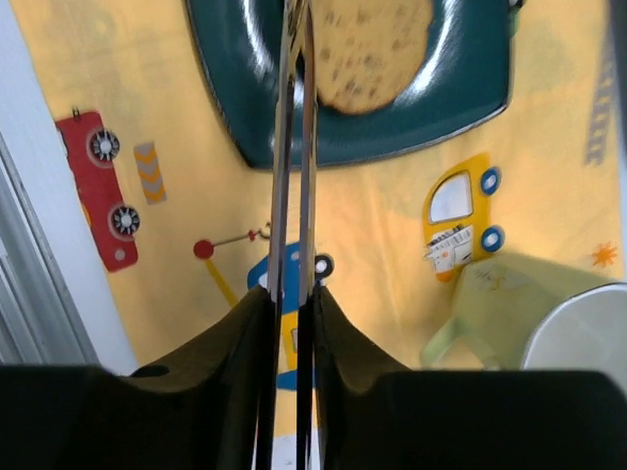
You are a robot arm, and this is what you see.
The plate at (468, 83) sits 258 millimetres from the camera.
Measured in 3D, the distance from the spot at pixel (623, 109) to the plate at (468, 83) is 122 millimetres.
The range from the camera to the spot at pixel (130, 356) is 291 millimetres.
The distance from the spot at pixel (130, 356) to the spot at pixel (439, 276) is 228 millimetres.
A straight line from the spot at pixel (232, 431) to the spot at pixel (289, 216) would be 202 millimetres long.
The spot at pixel (322, 198) sits 283 millimetres from the camera.
Comparing how far the spot at pixel (623, 109) and the spot at pixel (232, 431) are from the camera, the nearer is the spot at pixel (232, 431).
In the real scene, the spot at pixel (322, 198) and the spot at pixel (292, 321) are separated by 88 millimetres, point to point.
